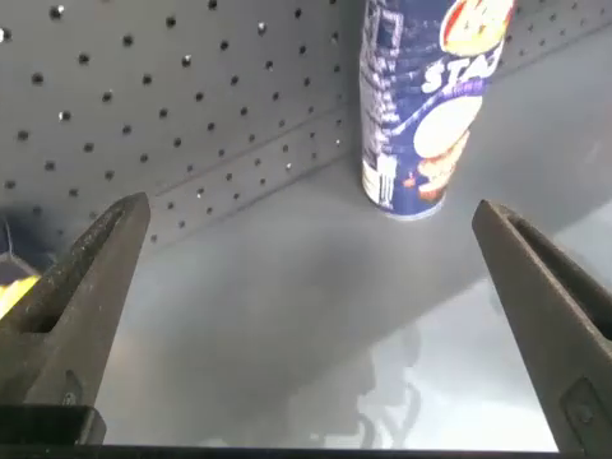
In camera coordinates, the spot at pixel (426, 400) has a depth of 26 centimeters.
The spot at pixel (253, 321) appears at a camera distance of 30 centimeters.
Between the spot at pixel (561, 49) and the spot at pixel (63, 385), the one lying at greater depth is the spot at pixel (561, 49).
